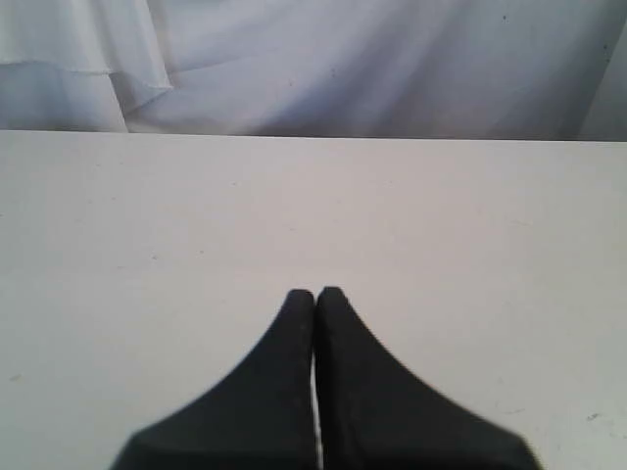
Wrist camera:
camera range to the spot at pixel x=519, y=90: 33.3 in
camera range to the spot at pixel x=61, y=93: 30.7 in
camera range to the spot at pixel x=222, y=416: 2.4 in
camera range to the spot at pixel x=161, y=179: 22.8 in
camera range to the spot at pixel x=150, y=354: 13.8 in
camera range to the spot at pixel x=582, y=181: 22.9 in
